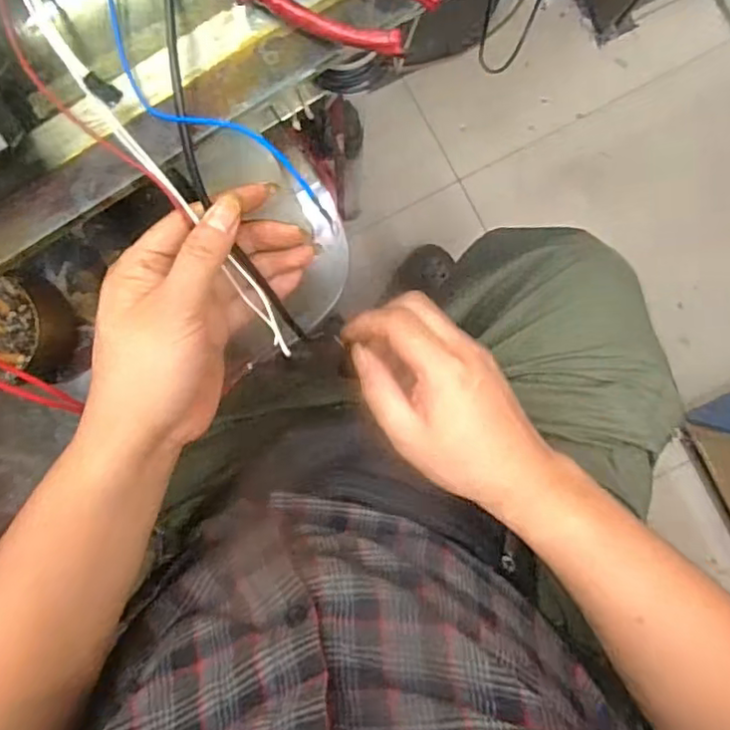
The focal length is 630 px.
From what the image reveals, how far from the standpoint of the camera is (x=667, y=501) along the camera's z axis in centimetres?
123.0

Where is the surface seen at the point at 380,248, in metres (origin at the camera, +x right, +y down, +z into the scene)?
(0.026, -0.211, 1.102)

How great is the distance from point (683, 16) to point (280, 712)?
4.326ft

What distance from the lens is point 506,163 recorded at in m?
1.172

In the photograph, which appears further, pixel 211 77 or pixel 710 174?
pixel 710 174

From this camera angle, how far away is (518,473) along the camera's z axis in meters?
0.391

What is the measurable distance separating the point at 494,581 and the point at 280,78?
343mm

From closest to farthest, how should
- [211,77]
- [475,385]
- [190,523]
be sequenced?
[211,77]
[475,385]
[190,523]

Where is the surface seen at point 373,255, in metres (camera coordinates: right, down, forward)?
(0.014, -0.198, 1.098)

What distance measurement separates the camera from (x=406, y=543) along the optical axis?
431 millimetres

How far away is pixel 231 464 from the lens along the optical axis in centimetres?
56.1

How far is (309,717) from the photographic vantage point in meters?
0.299

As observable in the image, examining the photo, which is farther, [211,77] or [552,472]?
[552,472]

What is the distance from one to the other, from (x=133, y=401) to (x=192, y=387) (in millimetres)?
30

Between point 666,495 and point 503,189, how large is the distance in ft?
2.081

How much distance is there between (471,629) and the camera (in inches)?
14.62

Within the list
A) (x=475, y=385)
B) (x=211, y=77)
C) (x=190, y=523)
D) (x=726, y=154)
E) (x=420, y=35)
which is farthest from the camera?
(x=726, y=154)

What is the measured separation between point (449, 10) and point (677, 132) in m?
0.508

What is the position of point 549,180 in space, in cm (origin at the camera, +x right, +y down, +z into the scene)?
(33.0, -33.8, 112.8)

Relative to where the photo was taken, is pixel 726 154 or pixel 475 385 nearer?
pixel 475 385

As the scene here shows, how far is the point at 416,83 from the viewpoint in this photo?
3.570 feet

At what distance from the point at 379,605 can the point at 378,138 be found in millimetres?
903

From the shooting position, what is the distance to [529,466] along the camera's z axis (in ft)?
1.284
